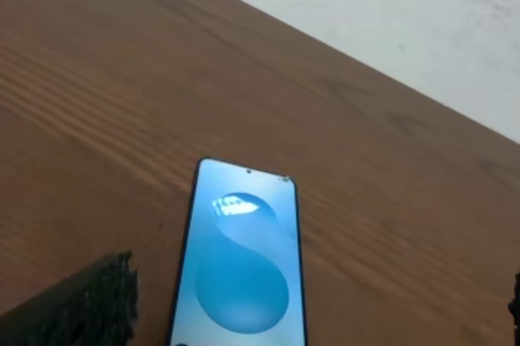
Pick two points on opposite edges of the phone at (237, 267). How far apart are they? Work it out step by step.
Actual size ~ 7.5 cm
Endpoints: (180, 267), (301, 267)
Apparent size = 301 - 180 = 121 px
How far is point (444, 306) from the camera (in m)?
0.342
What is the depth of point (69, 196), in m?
0.284
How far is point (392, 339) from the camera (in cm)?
30.1
